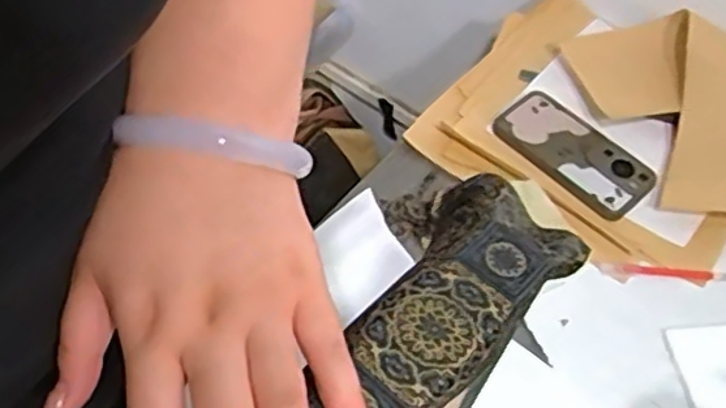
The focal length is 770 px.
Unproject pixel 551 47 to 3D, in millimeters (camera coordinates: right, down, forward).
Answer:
(207, -173, 887)

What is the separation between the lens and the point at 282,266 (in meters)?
0.29

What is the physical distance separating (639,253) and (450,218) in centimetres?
44.2

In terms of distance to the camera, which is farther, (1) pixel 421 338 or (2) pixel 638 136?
(2) pixel 638 136

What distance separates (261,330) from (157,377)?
0.04 metres

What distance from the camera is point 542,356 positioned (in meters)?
0.69

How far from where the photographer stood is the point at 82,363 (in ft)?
1.00

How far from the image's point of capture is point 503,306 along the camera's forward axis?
0.32m

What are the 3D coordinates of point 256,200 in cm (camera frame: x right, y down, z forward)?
(-4.2, -0.1, 29.5)

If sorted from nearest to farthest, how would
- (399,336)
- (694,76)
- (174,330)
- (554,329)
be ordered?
(174,330)
(399,336)
(554,329)
(694,76)

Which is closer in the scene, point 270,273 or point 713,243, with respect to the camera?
point 270,273

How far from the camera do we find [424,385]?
30.2 cm

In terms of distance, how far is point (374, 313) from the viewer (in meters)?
0.32

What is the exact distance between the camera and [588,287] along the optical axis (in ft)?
2.41

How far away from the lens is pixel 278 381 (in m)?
0.28

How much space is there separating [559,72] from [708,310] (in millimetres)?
287

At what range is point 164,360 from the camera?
0.900 feet

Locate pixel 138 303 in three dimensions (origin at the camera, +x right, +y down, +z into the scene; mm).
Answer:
(-83, 37, 279)

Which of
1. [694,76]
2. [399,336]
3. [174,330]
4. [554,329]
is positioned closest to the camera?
[174,330]

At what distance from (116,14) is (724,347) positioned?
2.143 feet

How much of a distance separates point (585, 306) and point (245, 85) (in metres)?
0.52

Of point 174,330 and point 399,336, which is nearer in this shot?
point 174,330

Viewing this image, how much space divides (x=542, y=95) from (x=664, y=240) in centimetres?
19.3
